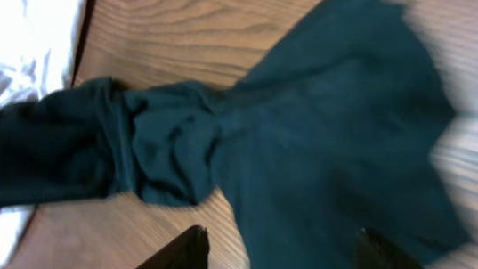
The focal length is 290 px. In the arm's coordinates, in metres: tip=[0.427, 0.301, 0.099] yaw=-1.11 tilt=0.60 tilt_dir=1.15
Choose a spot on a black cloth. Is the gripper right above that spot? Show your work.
Black cloth: at (310, 141)
Where the gripper would land: (345, 192)
Offset right in the image ≈ -0.023 m
Offset up in the image ≈ 0.034 m
Image right, in the arm's axes = (cos(yaw), sin(yaw)) = (cos(-1.11), sin(-1.11)) = (0.445, -0.896)
Image up, in the arm's axes = (-sin(yaw), cos(yaw)) = (0.896, 0.445)
Move = offset right * image right + offset up * image up = -0.023 * (0.445, -0.896) + 0.034 * (0.896, 0.445) = (0.020, 0.036) m
New position = tip + move = (0.427, 0.301) + (0.020, 0.036) = (0.447, 0.337) m
Distance to move = sqrt(0.020^2 + 0.036^2) = 0.041 m
Lined up (within 0.02 m)? 0.041 >= 0.02, so no
